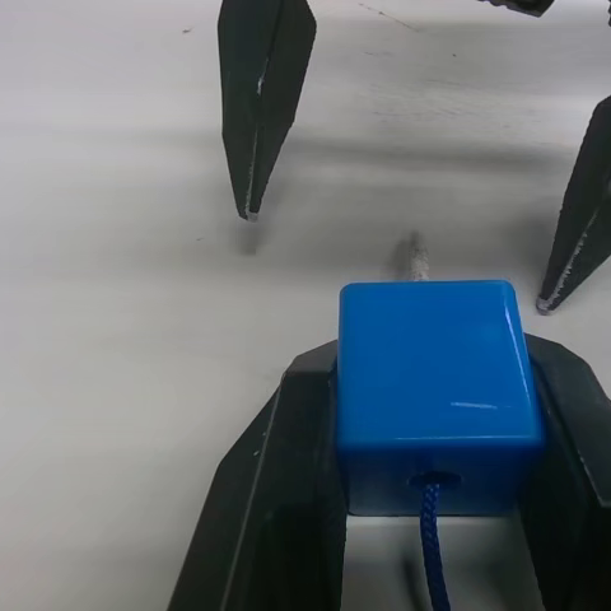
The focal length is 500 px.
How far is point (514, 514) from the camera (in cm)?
8.3
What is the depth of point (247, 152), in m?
0.111
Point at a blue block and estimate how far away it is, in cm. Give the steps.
Location: (437, 383)
Edges: (337, 398), (536, 398)
Span in the image = 536 - 337 = 199 px
True span: about 2.8 cm
Distance from the camera = focal length * true span / span in the image = 500 * 2.8 / 199 = 7.0 cm
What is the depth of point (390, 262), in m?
0.123
